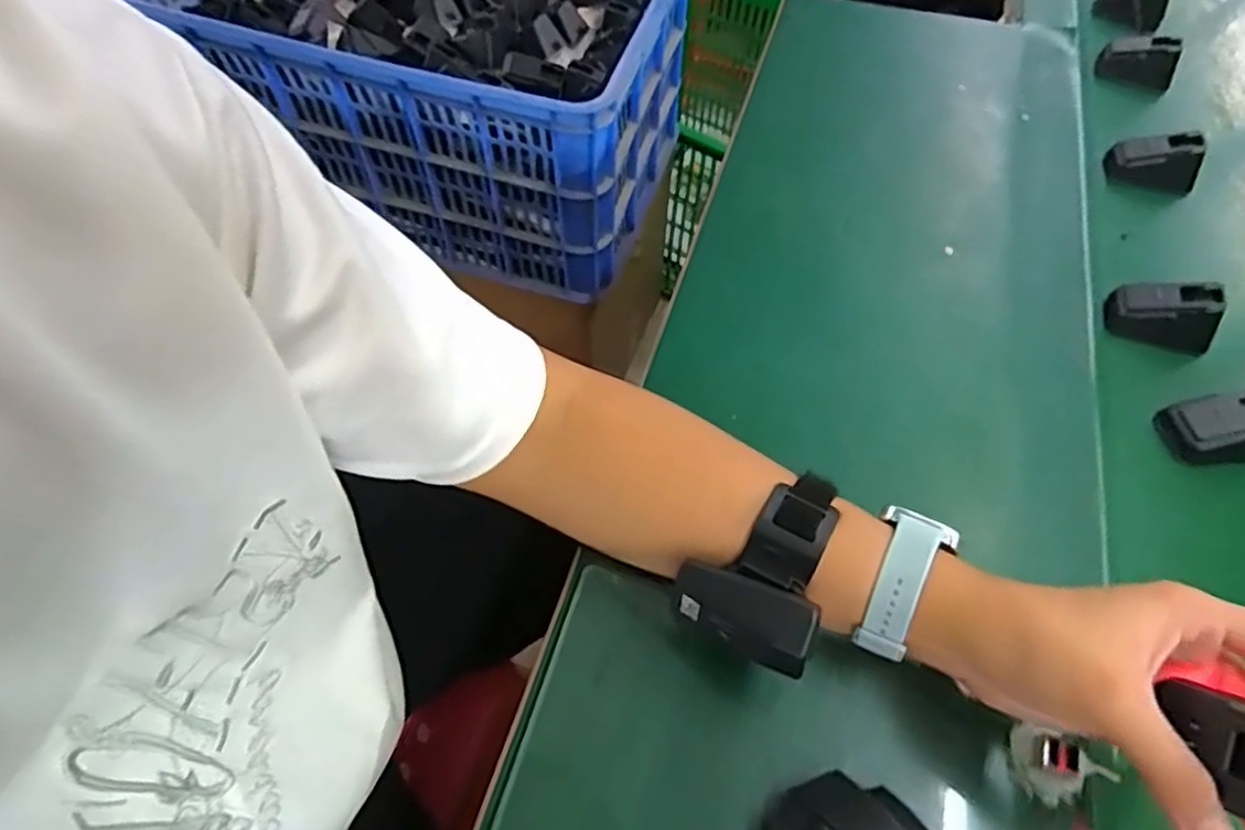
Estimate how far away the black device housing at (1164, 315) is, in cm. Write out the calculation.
Opposite edges: (1102, 316), (1223, 316)
Real size ≈ 8.6 cm
Size in pixels = 1223 − 1102 = 121 px
Focal length ≈ 730 px
Distance from the camera = focal length × real size / size in pixels = 730 × 8.6 / 121 = 51.9 cm
